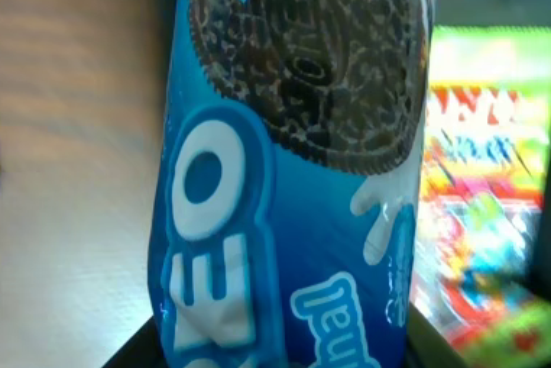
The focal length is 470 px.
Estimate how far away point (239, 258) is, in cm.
6.6
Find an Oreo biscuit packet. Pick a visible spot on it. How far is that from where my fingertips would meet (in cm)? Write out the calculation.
Where the fingertips would meet: pixel (278, 322), depth: about 9.5 cm
Oreo biscuit packet: pixel (281, 257), depth: about 6.5 cm
Ahead = object depth - fingertip depth = 6.5 - 9.5 = -3.0 cm
Right of the fingertips: about 0.1 cm
Down from the fingertips: about -2.0 cm
Total distance = sqrt(ahead^2 + right^2 + down^2) = sqrt((-3.0)^2 + 0.1^2 + (-2.0)^2) = 3.6 cm
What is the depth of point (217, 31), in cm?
6.9
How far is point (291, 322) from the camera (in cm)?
6.5
